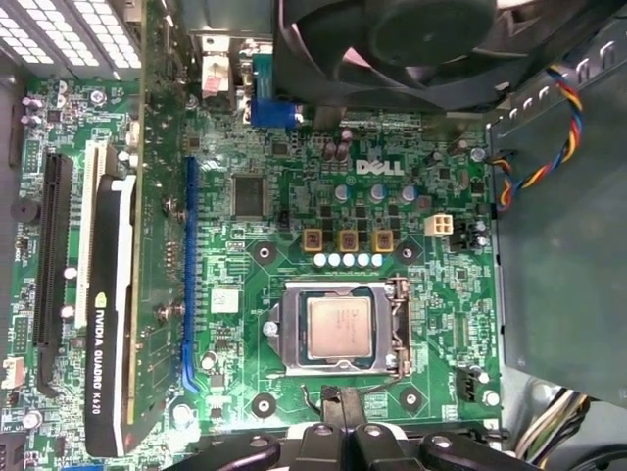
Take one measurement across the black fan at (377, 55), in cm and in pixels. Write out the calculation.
Physical span ≈ 9.4 cm
Edges: (273, 55), (562, 55)
Apparent span = 562 - 273 = 289 px
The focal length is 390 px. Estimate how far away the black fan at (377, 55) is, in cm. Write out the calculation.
Depth = focal length * physical span / apparent span = 390 * 9.4 / 289 = 12.7 cm
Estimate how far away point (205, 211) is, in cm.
19.8
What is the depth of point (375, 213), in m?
0.21
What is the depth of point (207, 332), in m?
0.19
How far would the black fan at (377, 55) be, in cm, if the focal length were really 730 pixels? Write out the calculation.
Depth = focal length * physical span / apparent span = 730 * 9.4 / 289 = 23.7 cm
